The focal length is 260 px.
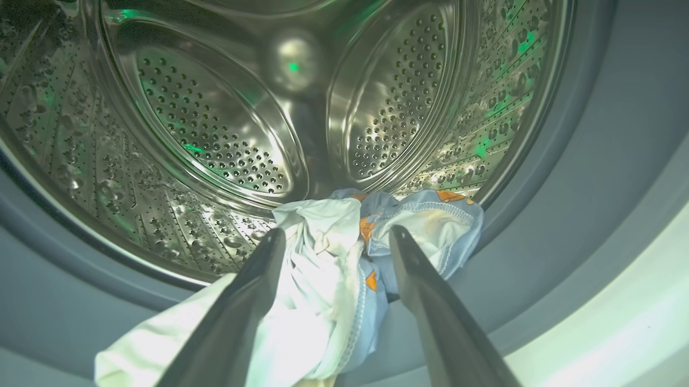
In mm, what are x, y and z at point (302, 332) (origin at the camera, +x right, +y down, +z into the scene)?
(-22, 76, 138)

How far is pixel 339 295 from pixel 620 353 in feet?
0.48

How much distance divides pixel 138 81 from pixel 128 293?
32.1 centimetres

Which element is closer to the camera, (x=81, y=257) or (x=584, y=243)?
(x=584, y=243)

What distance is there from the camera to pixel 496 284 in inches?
5.45

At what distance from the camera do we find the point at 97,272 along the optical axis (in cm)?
15.1

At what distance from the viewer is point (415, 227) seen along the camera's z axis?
8.25 inches

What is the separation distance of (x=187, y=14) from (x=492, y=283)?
42.4cm

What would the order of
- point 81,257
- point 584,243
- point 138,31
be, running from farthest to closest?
point 138,31
point 81,257
point 584,243

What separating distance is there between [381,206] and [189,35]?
13.32 inches

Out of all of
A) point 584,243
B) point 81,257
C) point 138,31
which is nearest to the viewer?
point 584,243

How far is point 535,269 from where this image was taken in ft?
0.41

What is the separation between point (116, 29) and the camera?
0.987 ft

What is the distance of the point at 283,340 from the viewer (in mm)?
132

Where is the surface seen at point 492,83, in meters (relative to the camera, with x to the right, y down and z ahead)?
(0.198, -0.142, 0.352)

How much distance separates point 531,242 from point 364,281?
0.10 m

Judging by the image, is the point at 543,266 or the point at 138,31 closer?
the point at 543,266

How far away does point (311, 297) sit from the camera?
0.16m

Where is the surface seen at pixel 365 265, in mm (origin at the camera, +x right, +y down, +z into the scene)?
(14, 55, 185)

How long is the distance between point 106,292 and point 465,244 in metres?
0.22

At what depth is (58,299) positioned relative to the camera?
0.405 ft

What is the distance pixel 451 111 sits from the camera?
1.320 feet

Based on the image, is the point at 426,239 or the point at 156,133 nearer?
the point at 426,239
